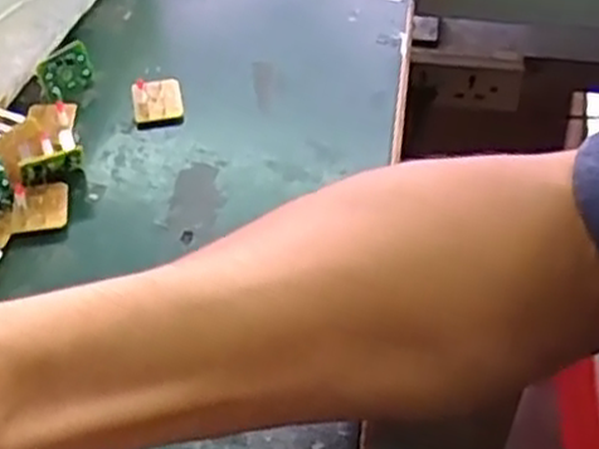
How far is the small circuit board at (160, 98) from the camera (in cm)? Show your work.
Edges: (132, 100), (182, 100)
Physical span ≈ 2.7 cm
Span in the image = 182 - 132 = 50 px
Focal length ≈ 870 px
Distance from the camera = focal length × physical span / span in the image = 870 × 2.7 / 50 = 47.0 cm
